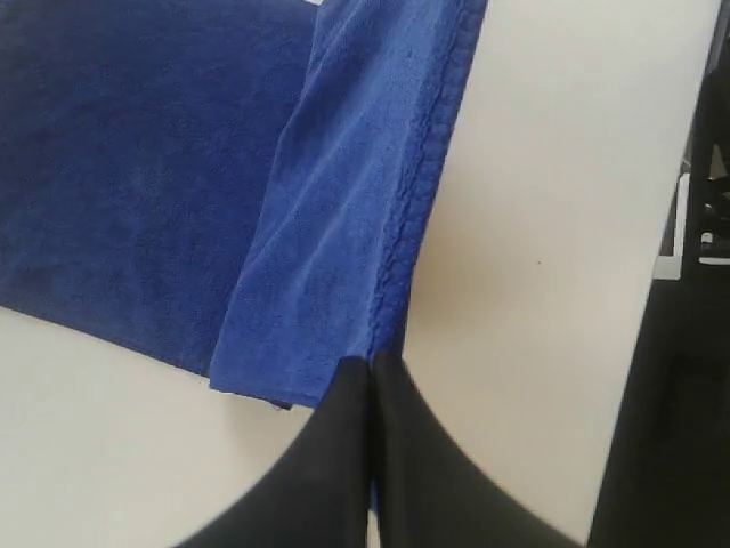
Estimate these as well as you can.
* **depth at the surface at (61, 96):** 41cm
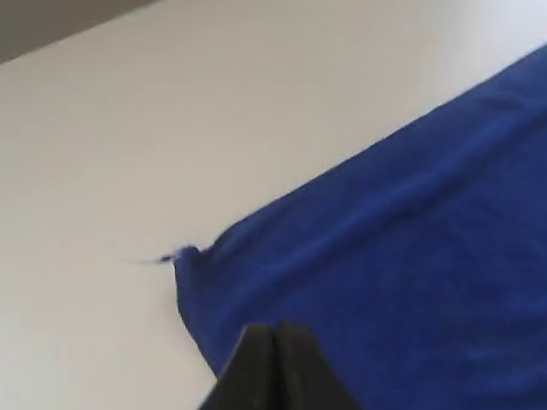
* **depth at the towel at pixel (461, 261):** 42cm
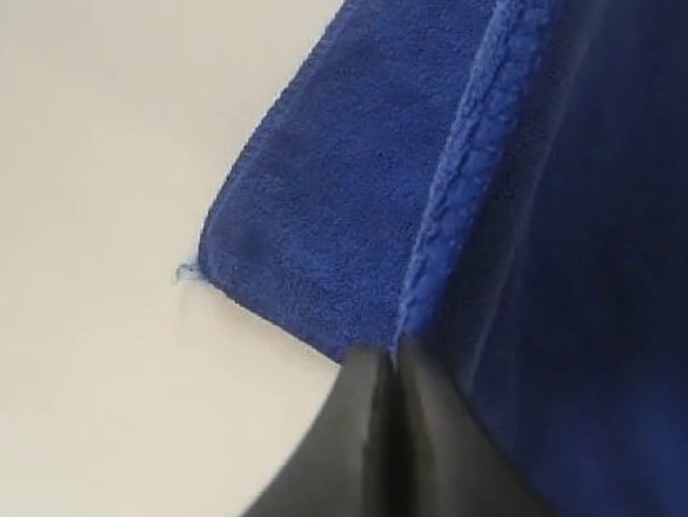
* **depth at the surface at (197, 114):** 35cm
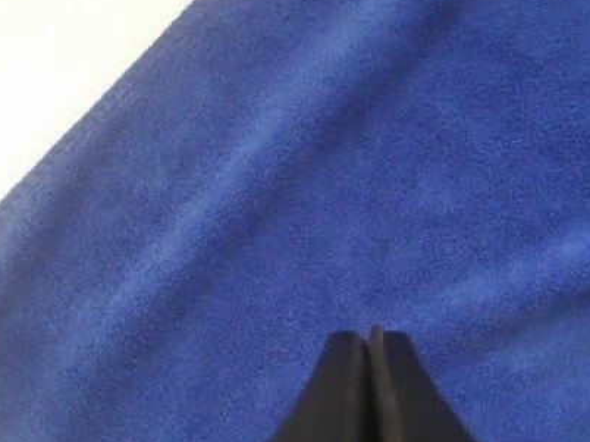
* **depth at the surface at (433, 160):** 26cm
